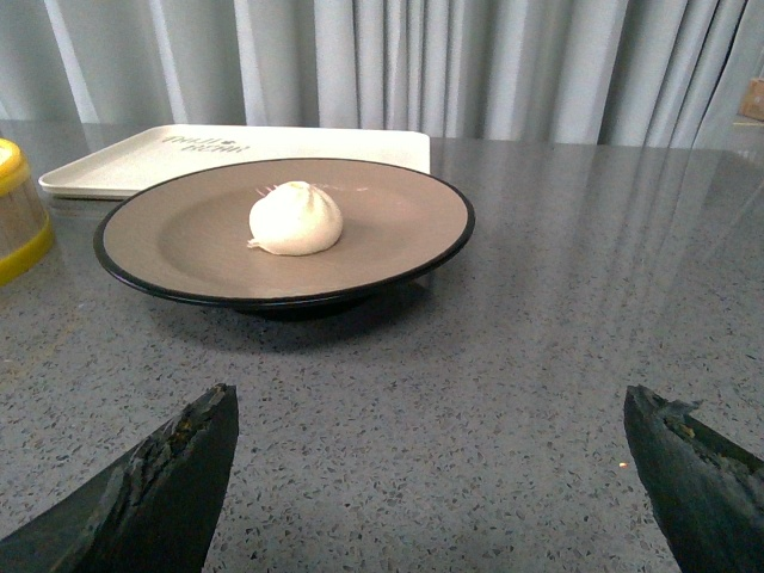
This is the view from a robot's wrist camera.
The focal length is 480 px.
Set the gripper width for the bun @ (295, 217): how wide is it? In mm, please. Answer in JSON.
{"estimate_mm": 58}
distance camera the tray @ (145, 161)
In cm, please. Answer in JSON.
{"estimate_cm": 55.5}
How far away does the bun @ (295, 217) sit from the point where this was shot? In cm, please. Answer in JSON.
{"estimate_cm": 28.4}
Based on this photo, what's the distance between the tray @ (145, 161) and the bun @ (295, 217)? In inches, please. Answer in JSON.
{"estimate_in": 14.6}
